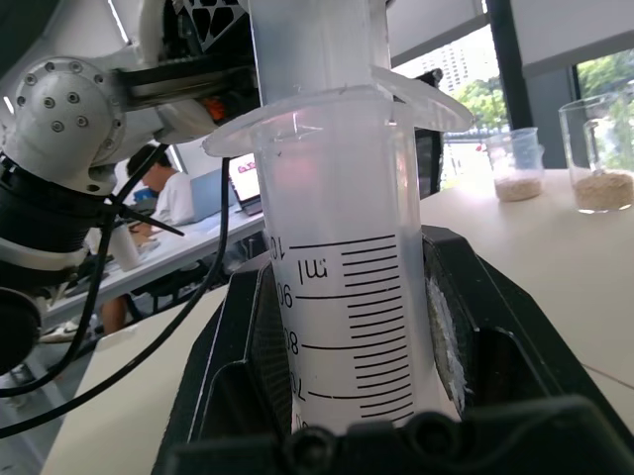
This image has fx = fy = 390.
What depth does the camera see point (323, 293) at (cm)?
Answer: 7.5cm
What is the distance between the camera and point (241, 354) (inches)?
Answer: 2.5in
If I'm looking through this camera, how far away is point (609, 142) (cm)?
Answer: 43.7cm
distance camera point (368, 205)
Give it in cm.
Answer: 7.4cm
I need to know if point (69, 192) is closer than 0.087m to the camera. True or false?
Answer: false
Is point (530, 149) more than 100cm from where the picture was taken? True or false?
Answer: false
